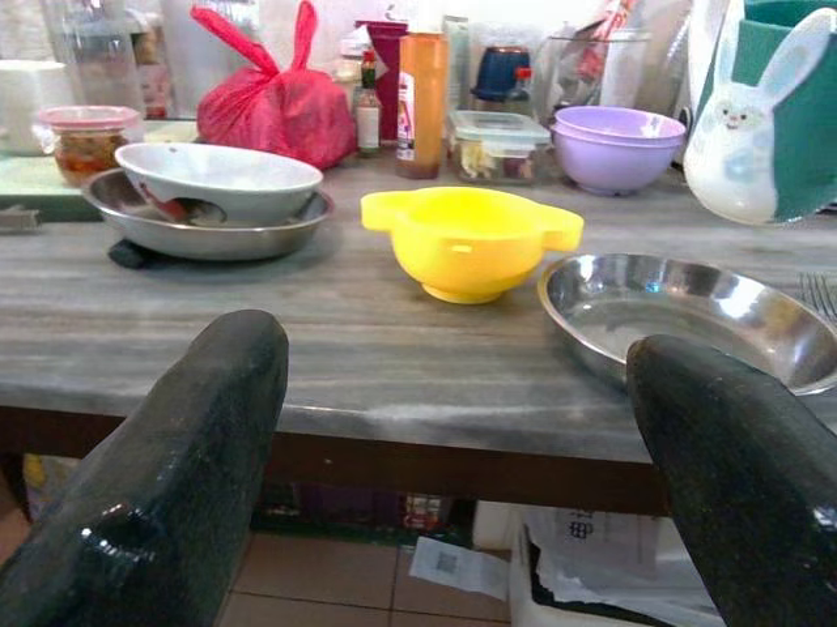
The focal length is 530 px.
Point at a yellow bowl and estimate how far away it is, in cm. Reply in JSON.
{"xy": [468, 239], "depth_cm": 31.6}
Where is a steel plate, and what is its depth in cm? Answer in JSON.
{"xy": [693, 307], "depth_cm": 34.7}
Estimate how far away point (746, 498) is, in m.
0.07
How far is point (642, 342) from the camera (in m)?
0.10
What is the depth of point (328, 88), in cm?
61.9
